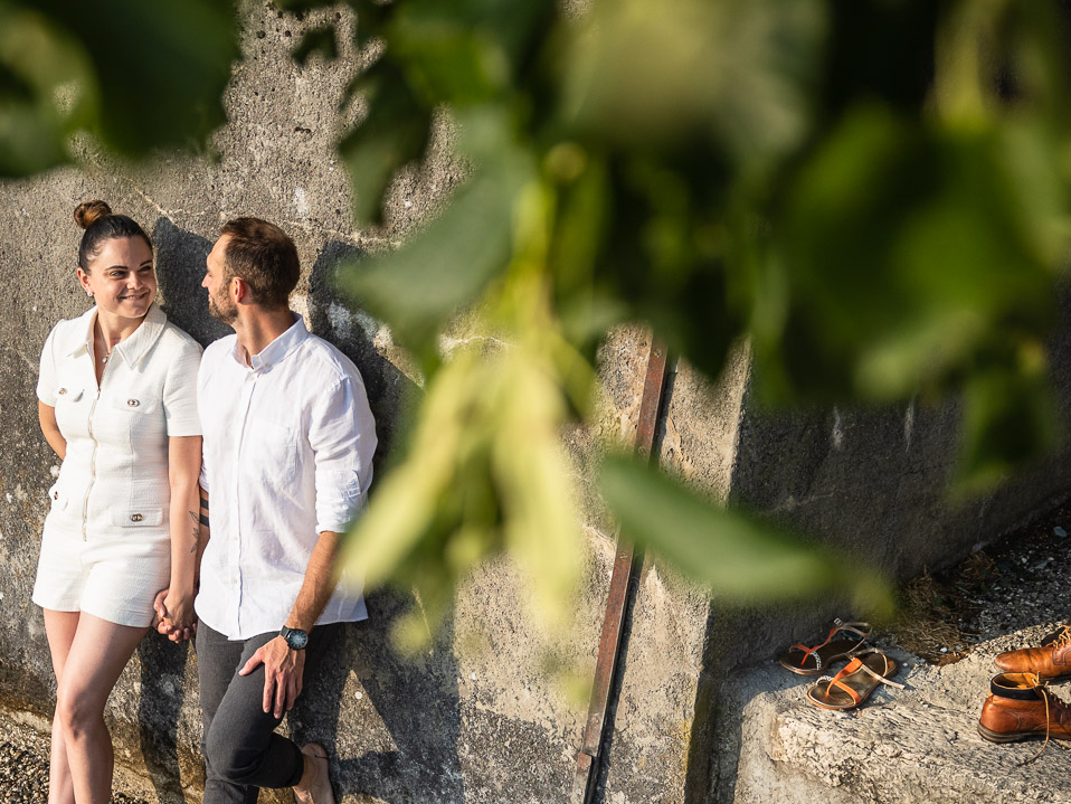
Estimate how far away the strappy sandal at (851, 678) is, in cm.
321.5
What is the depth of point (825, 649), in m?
3.38
